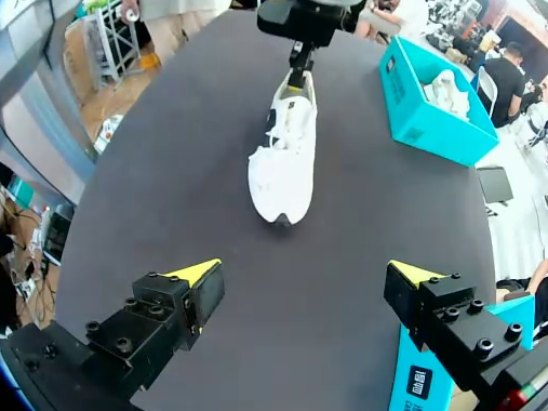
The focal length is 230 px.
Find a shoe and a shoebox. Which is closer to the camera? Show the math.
Shoe: at (281, 164), depth ≈ 33.4 cm
Shoebox: at (420, 126), depth ≈ 46.8 cm
Comparison: 33.4 < 46.8
Closer: shoe
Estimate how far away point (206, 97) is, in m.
0.463
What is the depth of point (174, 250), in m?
0.304
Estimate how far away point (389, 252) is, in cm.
38.4
